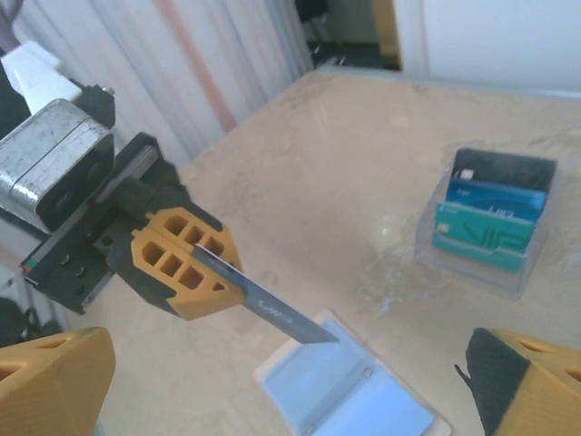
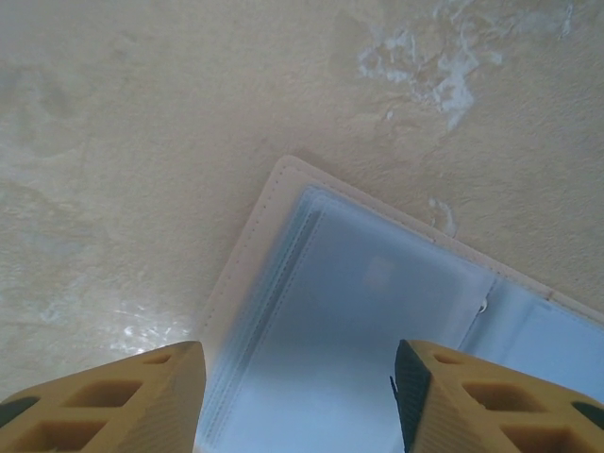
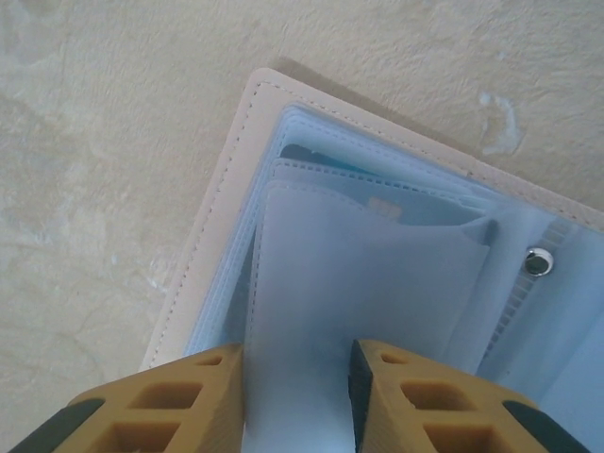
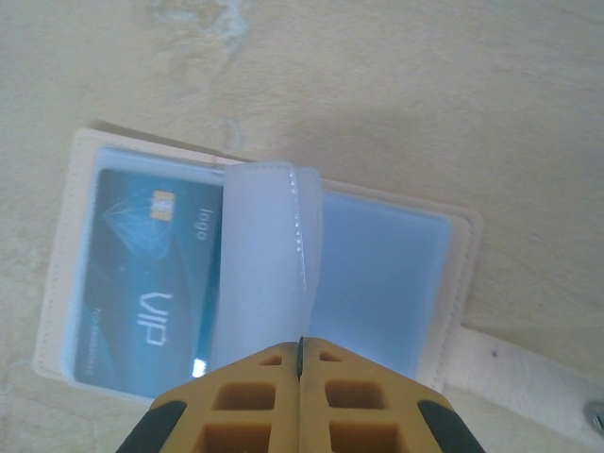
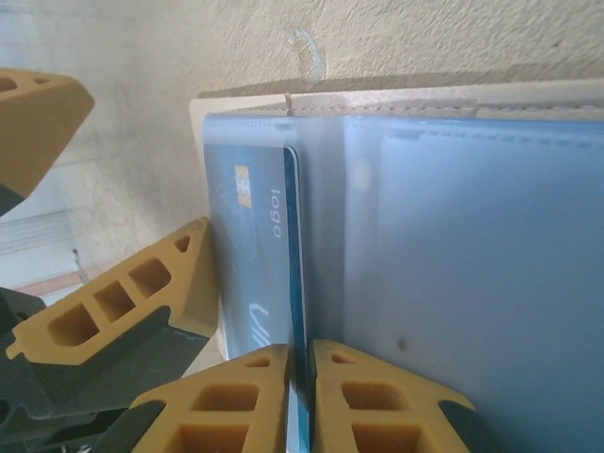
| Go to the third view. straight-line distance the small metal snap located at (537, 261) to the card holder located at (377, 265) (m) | 0.04 |
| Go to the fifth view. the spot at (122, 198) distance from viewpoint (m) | 0.25 |
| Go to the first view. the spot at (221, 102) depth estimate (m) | 0.83 |
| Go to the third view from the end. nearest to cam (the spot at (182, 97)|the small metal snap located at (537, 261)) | small metal snap located at (537, 261) |
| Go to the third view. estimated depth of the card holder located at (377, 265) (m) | 0.09 |
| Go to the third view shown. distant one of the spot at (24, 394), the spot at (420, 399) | spot at (24, 394) |
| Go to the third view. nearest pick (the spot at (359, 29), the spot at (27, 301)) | spot at (359, 29) |
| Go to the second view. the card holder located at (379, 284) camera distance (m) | 0.13 |
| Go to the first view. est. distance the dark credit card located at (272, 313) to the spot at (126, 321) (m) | 0.39 |
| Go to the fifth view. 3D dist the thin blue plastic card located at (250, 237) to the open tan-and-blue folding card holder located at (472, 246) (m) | 0.06 |
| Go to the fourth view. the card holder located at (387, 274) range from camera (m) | 0.13 |
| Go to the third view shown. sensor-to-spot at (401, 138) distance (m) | 0.09 |
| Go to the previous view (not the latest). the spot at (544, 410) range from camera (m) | 0.13 |
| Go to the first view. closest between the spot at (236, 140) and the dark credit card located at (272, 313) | dark credit card located at (272, 313) |
